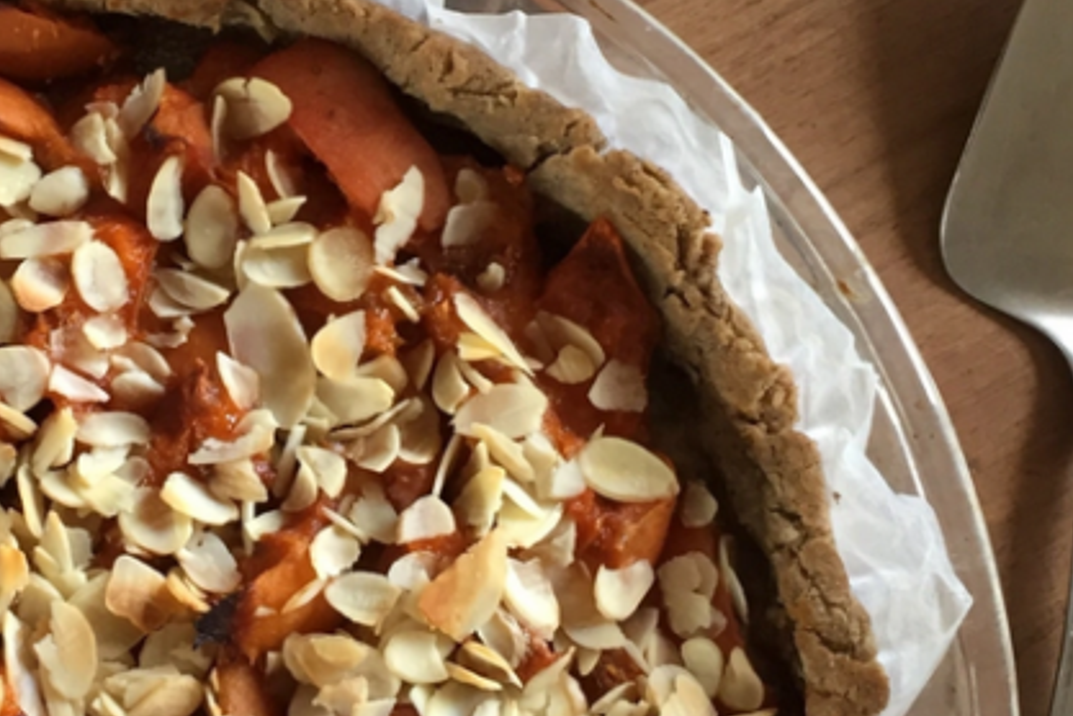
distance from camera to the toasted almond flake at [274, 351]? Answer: Somewhere near 35.5 centimeters.
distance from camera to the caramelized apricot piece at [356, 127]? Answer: Somewhere near 36.0 centimeters.
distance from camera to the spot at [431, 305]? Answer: Somewhere near 35.6 centimeters.
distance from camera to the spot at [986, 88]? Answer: Somewhere near 39.1 centimeters.
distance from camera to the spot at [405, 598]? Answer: Somewhere near 34.9 centimeters.
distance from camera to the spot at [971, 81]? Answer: Somewhere near 39.4 centimeters.
